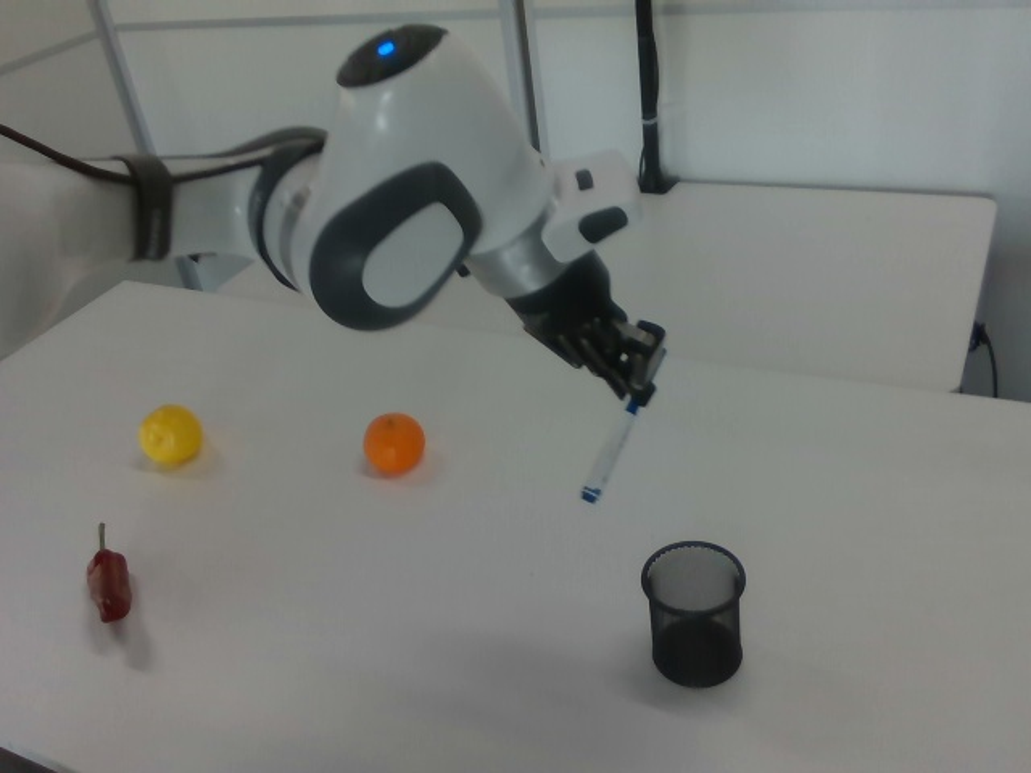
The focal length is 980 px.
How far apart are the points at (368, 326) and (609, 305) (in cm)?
19.1
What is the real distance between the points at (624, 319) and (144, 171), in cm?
33.9
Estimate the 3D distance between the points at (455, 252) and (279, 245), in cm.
10.8
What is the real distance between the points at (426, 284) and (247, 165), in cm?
15.4
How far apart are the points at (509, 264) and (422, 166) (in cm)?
10.1
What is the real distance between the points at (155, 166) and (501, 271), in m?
0.226
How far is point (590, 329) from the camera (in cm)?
72.4
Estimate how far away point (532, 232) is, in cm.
63.1
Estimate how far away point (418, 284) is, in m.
0.586
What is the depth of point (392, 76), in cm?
55.1
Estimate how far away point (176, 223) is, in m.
0.616
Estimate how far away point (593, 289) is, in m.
0.690
